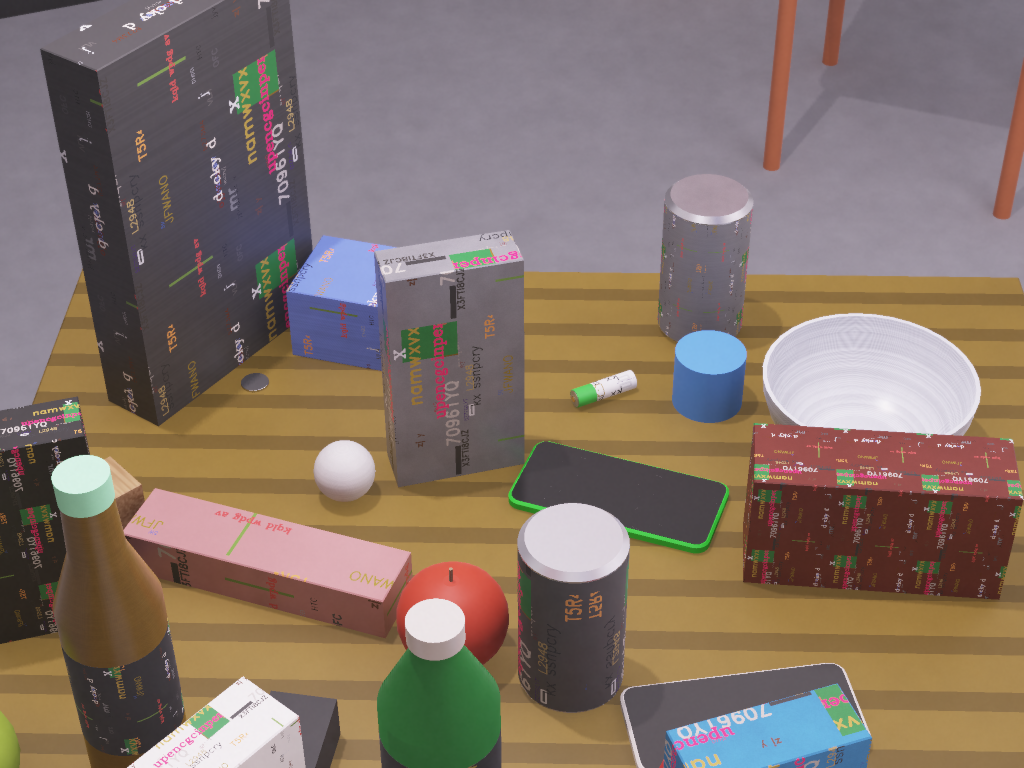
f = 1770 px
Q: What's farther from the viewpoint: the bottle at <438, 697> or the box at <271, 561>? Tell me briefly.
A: The box is deeper.
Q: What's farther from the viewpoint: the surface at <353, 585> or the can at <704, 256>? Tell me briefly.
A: The can at <704, 256> is deeper.
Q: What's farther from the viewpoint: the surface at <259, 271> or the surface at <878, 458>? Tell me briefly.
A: The surface at <259, 271> is deeper.
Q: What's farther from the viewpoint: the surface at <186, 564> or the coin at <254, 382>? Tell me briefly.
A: The coin at <254, 382> is deeper.
